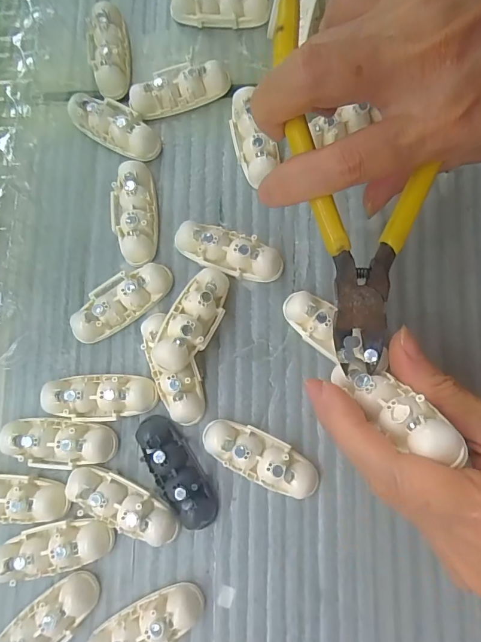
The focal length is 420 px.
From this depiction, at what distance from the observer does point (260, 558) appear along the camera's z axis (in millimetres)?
214

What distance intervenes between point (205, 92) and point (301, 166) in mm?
138

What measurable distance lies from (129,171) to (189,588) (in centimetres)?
23.0

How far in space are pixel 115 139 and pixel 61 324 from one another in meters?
0.117

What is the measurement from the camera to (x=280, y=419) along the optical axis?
0.226m

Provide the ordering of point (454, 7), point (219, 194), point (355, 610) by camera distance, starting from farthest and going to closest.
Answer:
1. point (219, 194)
2. point (355, 610)
3. point (454, 7)

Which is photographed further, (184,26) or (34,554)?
(184,26)

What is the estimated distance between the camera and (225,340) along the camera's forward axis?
238 mm

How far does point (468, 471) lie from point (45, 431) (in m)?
0.202

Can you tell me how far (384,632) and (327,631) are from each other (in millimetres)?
28

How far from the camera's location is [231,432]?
218 millimetres

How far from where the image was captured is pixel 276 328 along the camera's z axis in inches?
9.31

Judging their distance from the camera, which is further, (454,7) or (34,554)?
(34,554)

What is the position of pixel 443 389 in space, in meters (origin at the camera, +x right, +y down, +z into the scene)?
(0.080, 0.027, 0.163)

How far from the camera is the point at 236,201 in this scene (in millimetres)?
254

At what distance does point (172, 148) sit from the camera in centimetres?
26.4

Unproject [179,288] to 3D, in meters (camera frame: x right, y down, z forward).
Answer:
(-0.036, -0.019, 0.247)

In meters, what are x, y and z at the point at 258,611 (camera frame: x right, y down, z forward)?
(0.009, 0.148, 0.209)

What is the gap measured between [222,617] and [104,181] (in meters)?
0.256

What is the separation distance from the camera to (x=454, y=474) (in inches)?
5.22

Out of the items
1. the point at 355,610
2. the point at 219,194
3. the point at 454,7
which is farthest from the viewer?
the point at 219,194

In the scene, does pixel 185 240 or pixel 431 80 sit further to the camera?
pixel 185 240

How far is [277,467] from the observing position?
208 mm
